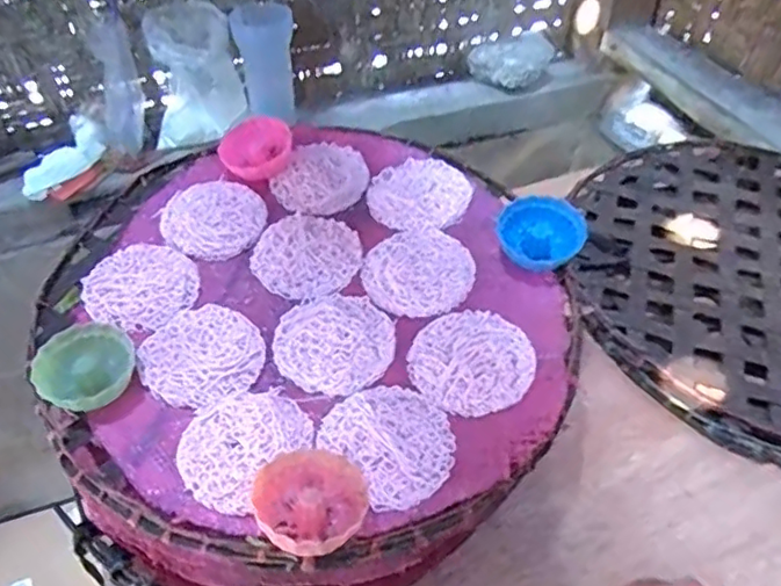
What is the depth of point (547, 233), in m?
0.48
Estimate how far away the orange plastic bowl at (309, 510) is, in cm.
35.9
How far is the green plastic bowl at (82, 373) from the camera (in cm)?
42.8
